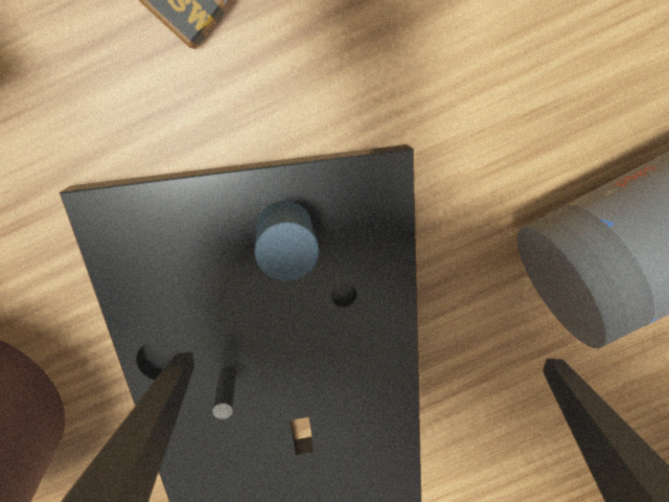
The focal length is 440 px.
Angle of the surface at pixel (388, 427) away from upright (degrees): 90 deg
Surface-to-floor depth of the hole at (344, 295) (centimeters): 0.4 cm
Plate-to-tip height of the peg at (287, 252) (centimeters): 2.1 cm
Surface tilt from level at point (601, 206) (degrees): 82 deg
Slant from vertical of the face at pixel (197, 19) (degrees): 90 deg
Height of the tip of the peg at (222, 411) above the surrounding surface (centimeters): 1.9 cm
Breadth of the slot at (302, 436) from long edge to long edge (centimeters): 0.7 cm
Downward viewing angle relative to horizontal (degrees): 66 deg
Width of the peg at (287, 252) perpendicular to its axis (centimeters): 1.7 cm
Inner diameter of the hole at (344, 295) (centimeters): 0.9 cm
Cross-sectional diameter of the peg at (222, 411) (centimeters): 0.6 cm
